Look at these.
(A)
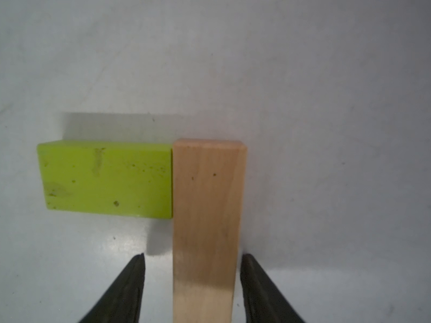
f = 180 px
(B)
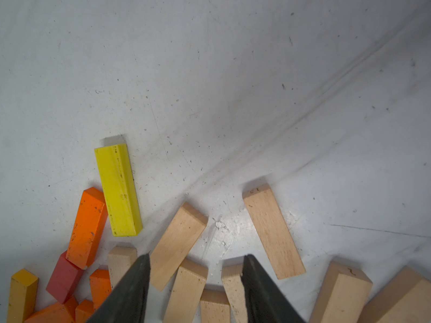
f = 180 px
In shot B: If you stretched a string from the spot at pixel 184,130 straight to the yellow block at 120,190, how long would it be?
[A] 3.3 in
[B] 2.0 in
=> A
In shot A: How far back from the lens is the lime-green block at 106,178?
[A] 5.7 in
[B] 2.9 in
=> B
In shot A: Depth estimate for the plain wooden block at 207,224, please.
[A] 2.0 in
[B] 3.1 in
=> B
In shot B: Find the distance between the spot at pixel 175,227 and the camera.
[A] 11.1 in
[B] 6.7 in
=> B
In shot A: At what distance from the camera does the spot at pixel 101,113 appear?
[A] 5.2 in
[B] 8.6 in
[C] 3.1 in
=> C
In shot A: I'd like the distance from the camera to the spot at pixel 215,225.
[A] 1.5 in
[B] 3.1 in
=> B
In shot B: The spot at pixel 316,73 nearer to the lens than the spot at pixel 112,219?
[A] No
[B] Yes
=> B
